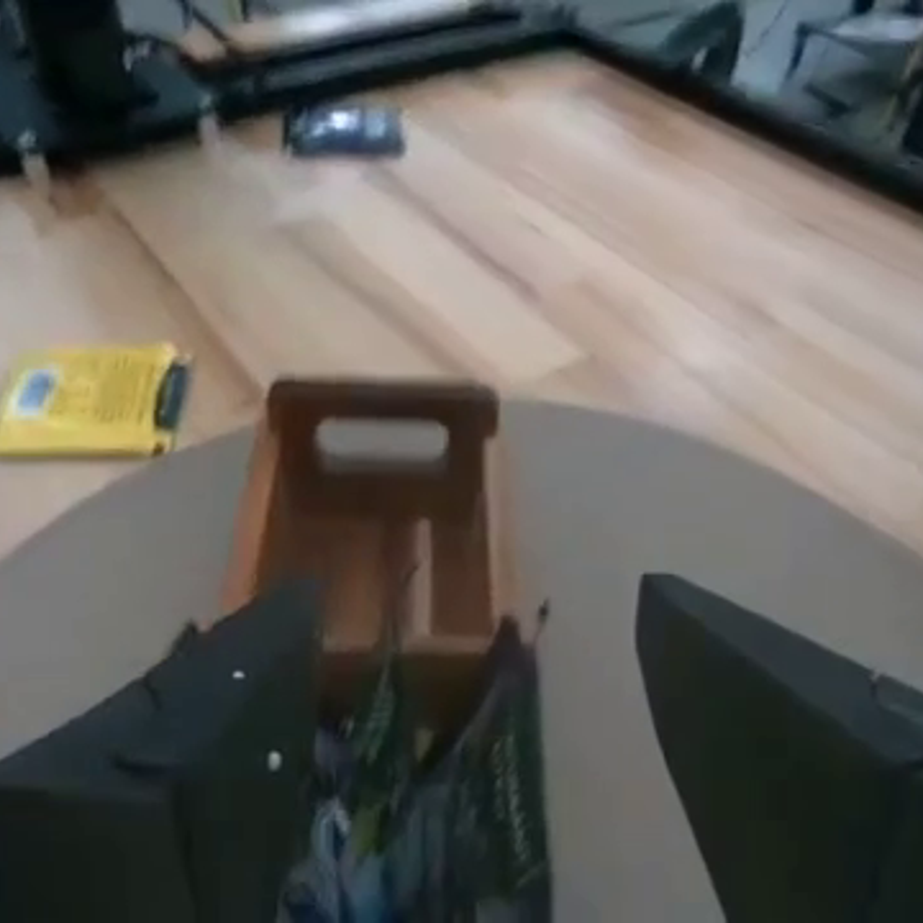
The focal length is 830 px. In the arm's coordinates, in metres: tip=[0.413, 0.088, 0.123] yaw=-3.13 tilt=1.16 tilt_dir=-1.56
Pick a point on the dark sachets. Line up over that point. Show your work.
Dark sachets: pixel (419, 767)
Where the gripper would land: (467, 857)
Error right in the image ≈ -0.010 m
Error up in the image ≈ 0.029 m
Image right, in the arm's axes = (cos(yaw), sin(yaw)) = (cos(-3.13), sin(-3.13)) = (-1.000, -0.012)
Image up, in the arm's axes = (-sin(yaw), cos(yaw)) = (0.012, -1.000)
Move = error right · image right + error up · image up = -0.010 · (-1.000, -0.012) + 0.029 · (0.012, -1.000) = (0.010, -0.029) m
Goal = tip + move = (0.413, 0.088) + (0.010, -0.029) = (0.423, 0.059) m
Distance to move = √(0.010² + (-0.029)²) = 0.031 m
Lined up before the move (within 0.02 m)? 0.031 ≥ 0.02, so no
